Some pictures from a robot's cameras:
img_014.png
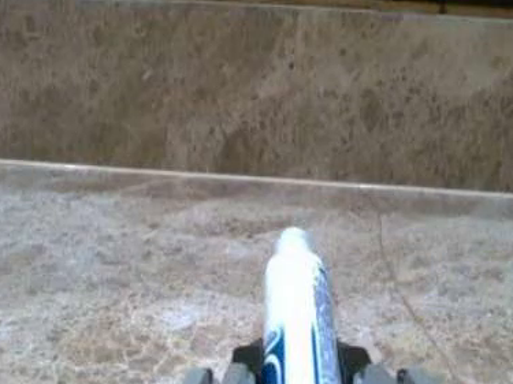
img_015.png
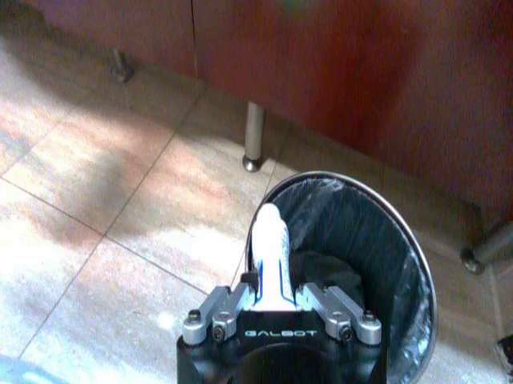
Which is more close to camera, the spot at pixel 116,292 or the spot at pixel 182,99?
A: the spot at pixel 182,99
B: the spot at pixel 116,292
B
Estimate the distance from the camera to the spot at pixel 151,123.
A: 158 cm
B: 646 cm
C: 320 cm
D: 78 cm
D
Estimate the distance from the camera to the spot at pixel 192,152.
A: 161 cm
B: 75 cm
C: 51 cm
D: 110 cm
B
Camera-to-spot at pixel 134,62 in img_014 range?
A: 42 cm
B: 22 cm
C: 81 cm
A
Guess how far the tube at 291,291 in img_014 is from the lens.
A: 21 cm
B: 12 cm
A
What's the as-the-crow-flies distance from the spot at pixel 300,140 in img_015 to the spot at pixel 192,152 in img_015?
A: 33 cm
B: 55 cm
A
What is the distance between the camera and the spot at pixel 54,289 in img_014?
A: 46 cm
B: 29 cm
B
